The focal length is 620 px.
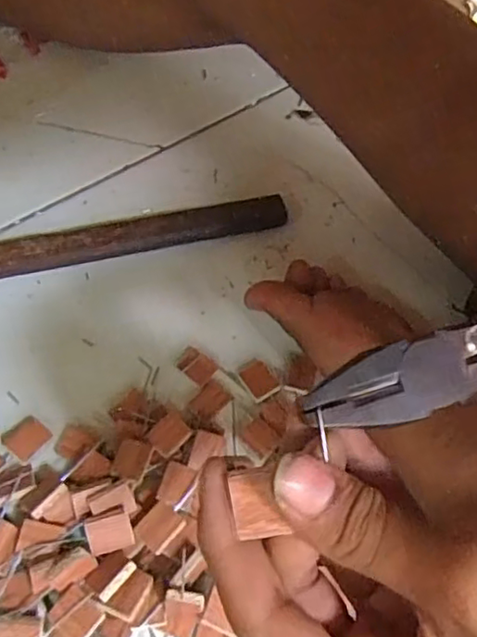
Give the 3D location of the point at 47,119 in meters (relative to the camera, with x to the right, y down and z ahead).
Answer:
(-0.165, -0.172, 0.521)

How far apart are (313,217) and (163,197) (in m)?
0.121

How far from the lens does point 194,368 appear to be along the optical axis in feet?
1.368

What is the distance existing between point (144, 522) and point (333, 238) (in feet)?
0.810

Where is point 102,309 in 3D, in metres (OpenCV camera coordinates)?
(-0.097, -0.007, 0.441)

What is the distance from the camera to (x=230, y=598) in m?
0.185

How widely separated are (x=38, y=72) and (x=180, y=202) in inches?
7.47

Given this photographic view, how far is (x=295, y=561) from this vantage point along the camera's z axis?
0.196m

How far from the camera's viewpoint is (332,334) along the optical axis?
374 millimetres

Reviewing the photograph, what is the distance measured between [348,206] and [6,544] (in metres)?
0.334

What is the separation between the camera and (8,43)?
55.6 cm

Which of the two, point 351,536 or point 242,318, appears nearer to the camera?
point 351,536

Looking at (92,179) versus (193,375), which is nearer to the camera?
(193,375)

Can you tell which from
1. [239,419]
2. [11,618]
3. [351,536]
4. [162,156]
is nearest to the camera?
[351,536]

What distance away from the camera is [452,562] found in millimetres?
163

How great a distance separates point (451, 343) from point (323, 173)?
1.090 feet

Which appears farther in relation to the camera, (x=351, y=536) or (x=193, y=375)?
(x=193, y=375)

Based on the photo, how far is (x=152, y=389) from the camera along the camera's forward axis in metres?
0.411

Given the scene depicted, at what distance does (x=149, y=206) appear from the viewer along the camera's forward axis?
1.594ft

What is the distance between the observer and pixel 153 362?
427 millimetres

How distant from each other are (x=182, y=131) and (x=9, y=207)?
0.157 meters

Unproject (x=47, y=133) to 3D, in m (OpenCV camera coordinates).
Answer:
(-0.163, -0.158, 0.517)

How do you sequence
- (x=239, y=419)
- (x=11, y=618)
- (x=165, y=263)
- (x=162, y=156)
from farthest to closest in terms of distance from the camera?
(x=162, y=156)
(x=165, y=263)
(x=239, y=419)
(x=11, y=618)
